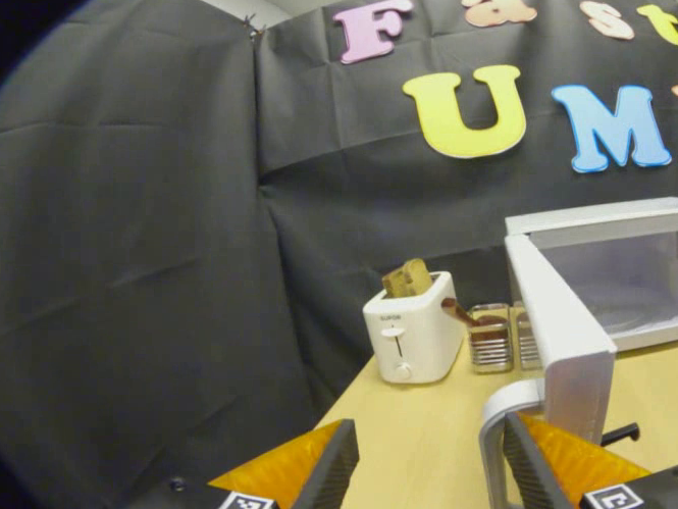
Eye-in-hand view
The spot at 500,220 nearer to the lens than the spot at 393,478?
no

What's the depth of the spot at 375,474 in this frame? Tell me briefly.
333 millimeters, roughly.

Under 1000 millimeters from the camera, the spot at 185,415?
yes

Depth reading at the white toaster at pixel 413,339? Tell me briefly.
524 millimeters from the camera.

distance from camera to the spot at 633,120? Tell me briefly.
Somewhere near 590 millimeters.

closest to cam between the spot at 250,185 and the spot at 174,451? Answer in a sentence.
It looks like the spot at 174,451 is nearer.

